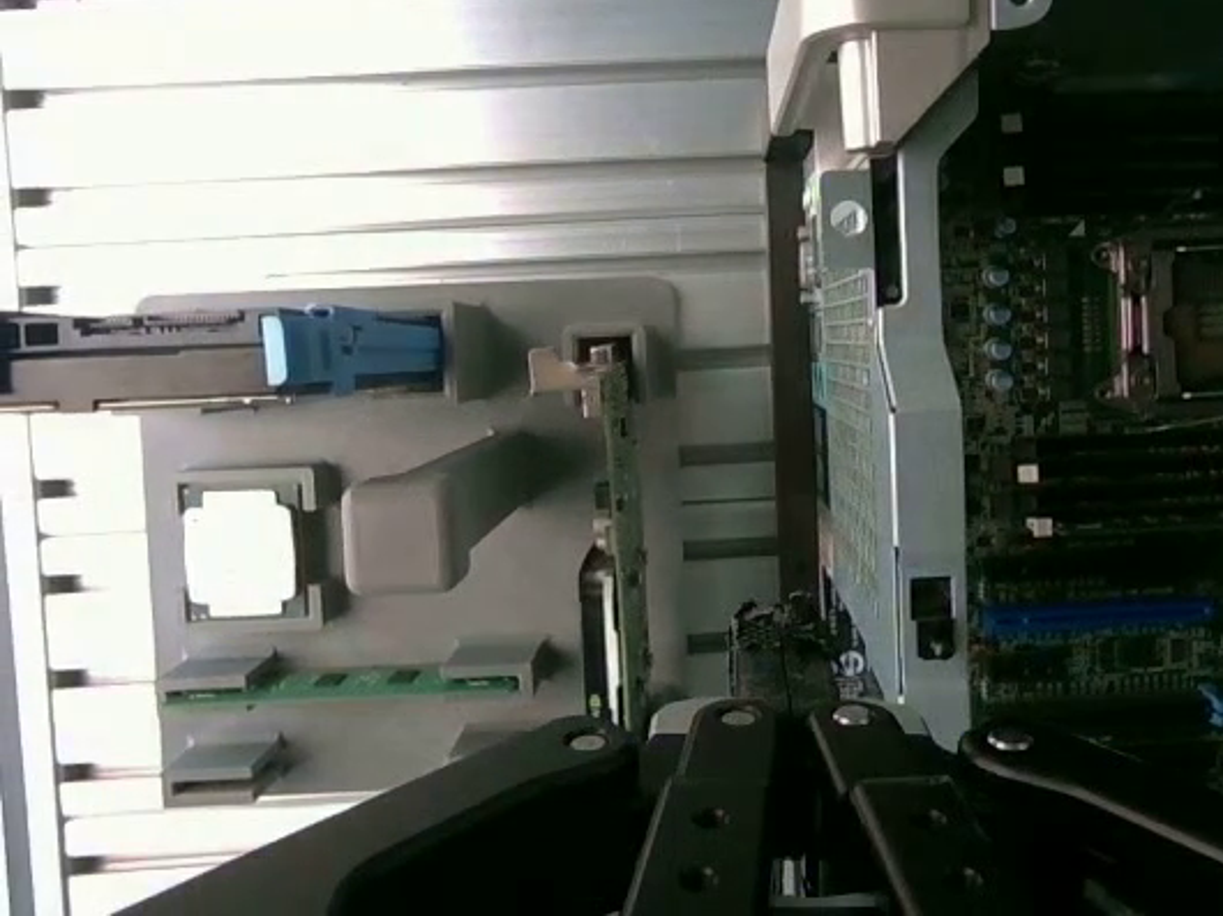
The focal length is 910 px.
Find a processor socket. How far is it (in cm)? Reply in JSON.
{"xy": [1217, 303], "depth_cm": 36.2}
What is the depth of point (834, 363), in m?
0.305
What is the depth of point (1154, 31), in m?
0.273
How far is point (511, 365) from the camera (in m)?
0.373
